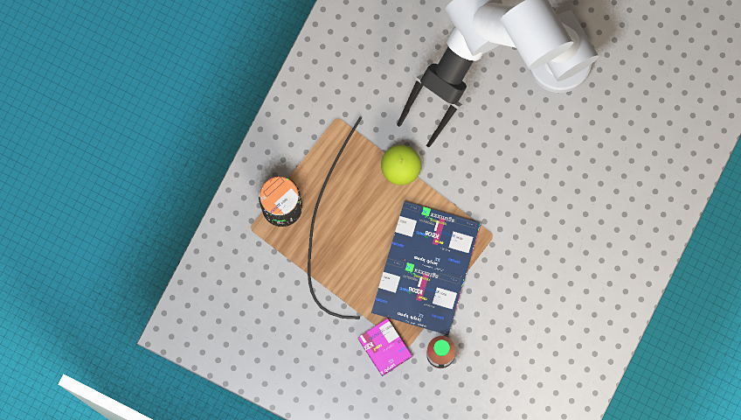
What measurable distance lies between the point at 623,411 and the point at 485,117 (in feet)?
3.587

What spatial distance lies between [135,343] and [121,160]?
0.440 metres

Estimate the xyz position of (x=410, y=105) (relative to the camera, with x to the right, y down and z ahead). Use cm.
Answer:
(7.8, -20.4, 469.8)

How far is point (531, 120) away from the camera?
4.821 m

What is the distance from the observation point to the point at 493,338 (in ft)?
15.579

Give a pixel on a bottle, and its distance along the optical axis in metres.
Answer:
(440, 352), 4.618 metres

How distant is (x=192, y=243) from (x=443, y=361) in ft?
1.844

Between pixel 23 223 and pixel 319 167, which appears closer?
pixel 319 167

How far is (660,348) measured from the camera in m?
5.644

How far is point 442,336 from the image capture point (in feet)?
15.289

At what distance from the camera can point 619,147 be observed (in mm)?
4810

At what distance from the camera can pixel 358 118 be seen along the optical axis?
4818 millimetres

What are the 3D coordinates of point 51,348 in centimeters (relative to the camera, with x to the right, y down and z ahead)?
(-75.2, 32.6, 565.8)

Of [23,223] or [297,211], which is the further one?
[23,223]

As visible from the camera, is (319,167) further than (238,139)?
No

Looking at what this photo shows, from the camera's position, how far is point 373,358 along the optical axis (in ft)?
15.459

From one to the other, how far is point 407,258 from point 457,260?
0.324 ft

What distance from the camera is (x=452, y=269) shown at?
15.609ft
